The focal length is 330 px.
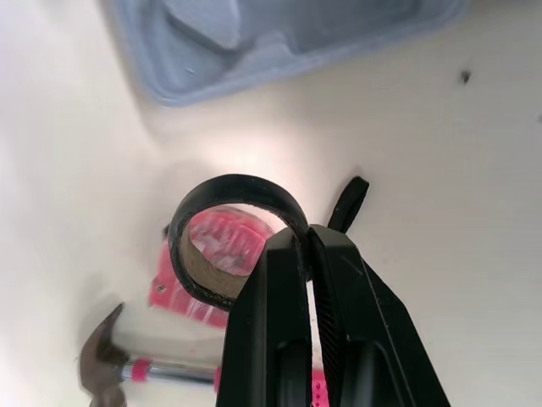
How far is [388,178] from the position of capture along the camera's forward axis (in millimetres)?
133

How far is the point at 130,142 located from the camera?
0.470ft

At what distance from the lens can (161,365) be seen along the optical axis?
17.8 cm

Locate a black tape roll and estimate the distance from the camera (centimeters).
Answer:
(238, 187), 7.7 centimeters

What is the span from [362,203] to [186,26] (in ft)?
0.31

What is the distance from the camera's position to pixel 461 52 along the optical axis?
0.11m

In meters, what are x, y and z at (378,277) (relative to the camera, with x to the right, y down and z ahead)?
(0.023, 0.016, 0.072)

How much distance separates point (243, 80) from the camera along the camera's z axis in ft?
0.42

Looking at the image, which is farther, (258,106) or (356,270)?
(258,106)

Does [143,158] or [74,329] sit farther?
[74,329]

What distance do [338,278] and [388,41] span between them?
0.09 m

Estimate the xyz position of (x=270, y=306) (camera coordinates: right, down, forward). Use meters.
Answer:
(-0.001, 0.020, 0.066)

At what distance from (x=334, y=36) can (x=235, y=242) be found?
0.08m

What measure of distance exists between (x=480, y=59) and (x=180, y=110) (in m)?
0.11

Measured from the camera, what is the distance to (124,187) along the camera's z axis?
0.497 feet

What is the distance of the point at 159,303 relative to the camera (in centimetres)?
15.0

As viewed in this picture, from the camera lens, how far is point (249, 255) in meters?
0.14
